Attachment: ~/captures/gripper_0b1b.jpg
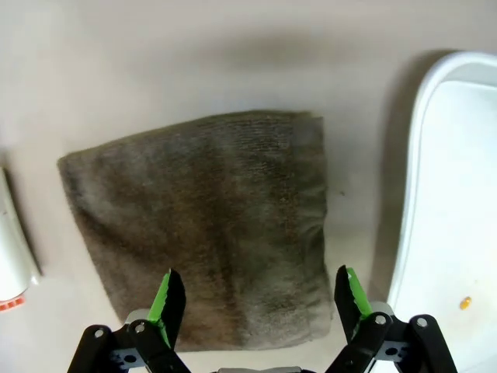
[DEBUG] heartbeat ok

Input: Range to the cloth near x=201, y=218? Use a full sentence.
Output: From where the picture was taken, the cloth near x=201, y=218 is about 161 millimetres away.
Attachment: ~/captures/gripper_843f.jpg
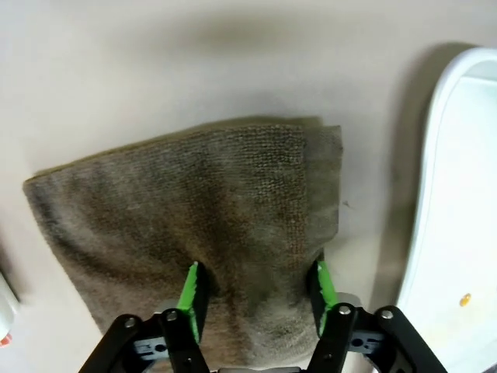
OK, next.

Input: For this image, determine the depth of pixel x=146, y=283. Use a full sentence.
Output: Pixel x=146, y=283 appears at a camera distance of 144 millimetres.
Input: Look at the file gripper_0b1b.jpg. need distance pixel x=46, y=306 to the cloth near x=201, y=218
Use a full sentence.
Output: The cloth near x=201, y=218 lies at a distance from pixel x=46, y=306 of about 218 millimetres.
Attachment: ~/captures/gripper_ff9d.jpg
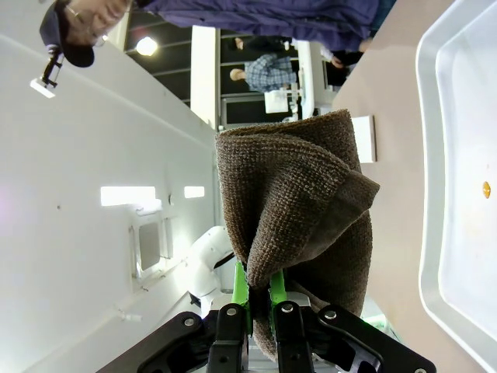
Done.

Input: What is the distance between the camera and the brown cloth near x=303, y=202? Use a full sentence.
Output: Relative to the camera, the brown cloth near x=303, y=202 sits at a depth of 111 millimetres.
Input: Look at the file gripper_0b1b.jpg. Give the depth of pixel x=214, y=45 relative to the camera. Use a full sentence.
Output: The estimated depth of pixel x=214, y=45 from the camera is 141 millimetres.
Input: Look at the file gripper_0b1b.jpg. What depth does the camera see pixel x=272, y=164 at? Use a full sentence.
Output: The z-distance from the camera to pixel x=272, y=164 is 145 millimetres.
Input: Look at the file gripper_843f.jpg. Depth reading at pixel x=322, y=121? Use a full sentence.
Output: By my estimate, pixel x=322, y=121 is 132 millimetres from the camera.
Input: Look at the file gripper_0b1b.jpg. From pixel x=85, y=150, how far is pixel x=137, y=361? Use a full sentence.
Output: Measured in 3D, the distance from pixel x=85, y=150 to pixel x=137, y=361 is 132 millimetres.
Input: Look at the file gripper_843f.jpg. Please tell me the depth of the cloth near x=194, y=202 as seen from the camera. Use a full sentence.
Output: The distance between the lens and the cloth near x=194, y=202 is 128 millimetres.
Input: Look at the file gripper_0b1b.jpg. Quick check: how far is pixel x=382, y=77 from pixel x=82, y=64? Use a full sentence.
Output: The direct distance between pixel x=382, y=77 and pixel x=82, y=64 works out to 182 millimetres.
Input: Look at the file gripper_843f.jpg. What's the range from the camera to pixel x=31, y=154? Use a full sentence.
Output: Measured from the camera, pixel x=31, y=154 is 130 millimetres away.
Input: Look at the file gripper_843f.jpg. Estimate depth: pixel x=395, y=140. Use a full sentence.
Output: By my estimate, pixel x=395, y=140 is 136 millimetres from the camera.
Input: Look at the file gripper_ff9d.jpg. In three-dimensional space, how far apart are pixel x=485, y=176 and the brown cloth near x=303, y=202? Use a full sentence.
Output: The straight-line distance between pixel x=485, y=176 and the brown cloth near x=303, y=202 is 254 millimetres.
